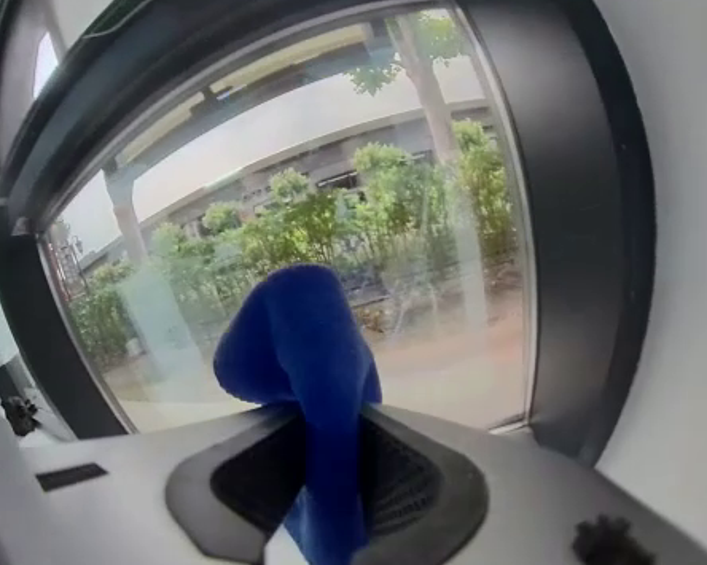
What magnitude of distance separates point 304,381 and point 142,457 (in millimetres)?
61

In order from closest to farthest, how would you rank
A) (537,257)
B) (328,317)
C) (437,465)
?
(437,465) < (328,317) < (537,257)

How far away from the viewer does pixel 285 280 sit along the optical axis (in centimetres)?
10.1

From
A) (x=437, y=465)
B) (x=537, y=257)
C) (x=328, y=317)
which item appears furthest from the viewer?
(x=537, y=257)

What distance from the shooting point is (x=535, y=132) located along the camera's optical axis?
16.9cm

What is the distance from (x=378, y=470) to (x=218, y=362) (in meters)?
0.09

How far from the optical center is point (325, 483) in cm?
8.4

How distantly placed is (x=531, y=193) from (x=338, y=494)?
0.29 meters

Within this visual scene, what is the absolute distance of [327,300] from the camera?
0.333ft

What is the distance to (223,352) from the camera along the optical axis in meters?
0.11

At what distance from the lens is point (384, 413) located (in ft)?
0.29

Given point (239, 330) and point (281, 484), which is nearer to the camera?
point (281, 484)

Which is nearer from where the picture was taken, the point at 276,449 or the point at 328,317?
the point at 276,449

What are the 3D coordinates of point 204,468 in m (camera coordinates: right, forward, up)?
(-0.038, 0.047, -0.050)

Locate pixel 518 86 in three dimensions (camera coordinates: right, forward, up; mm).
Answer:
(153, 160, 176)

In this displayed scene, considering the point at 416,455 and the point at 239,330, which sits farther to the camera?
the point at 239,330

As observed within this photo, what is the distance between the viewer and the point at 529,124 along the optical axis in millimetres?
172

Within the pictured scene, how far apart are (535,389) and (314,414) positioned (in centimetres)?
34.6

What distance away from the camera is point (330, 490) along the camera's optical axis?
83 millimetres

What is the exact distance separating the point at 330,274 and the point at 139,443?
9.6cm

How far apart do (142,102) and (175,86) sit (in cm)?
4.8

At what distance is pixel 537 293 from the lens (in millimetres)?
245

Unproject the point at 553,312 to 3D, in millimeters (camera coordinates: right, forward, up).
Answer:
(218, 223, -33)
